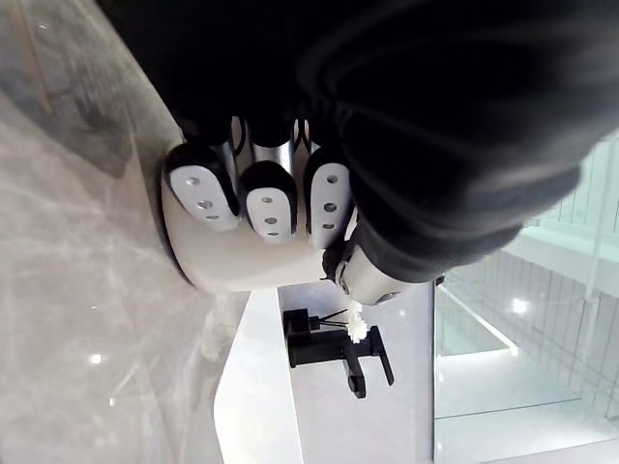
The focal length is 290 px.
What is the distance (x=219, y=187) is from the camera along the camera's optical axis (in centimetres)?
10.3

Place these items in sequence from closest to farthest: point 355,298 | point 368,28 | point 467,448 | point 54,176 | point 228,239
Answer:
point 368,28
point 54,176
point 355,298
point 228,239
point 467,448

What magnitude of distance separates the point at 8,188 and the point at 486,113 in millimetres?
98

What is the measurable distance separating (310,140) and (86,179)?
0.07 meters

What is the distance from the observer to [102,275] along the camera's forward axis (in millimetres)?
93

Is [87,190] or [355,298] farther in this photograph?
[355,298]

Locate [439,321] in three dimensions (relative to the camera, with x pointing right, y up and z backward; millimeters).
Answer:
(270, -174, -650)

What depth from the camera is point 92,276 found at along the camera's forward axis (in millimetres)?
89

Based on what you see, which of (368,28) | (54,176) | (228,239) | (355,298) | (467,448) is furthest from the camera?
(467,448)

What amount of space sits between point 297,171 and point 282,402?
1.559 ft

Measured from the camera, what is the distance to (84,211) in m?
0.09

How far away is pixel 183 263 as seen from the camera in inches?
5.55

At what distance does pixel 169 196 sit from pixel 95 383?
3.29 inches

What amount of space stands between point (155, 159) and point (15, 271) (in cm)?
8.4

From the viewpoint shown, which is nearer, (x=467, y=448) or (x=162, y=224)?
(x=162, y=224)

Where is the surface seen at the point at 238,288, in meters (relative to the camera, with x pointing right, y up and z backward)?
(-0.044, -0.025, -0.163)

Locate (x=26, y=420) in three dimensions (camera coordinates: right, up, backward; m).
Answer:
(-0.065, -0.039, -0.064)

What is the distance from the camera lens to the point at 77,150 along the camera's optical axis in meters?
0.09

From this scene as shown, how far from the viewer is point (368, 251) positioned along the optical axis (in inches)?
3.70

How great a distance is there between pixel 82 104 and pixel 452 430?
0.91 m

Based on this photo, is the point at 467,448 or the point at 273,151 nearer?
the point at 273,151

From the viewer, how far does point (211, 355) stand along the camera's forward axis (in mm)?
176

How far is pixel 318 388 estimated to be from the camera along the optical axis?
634 millimetres
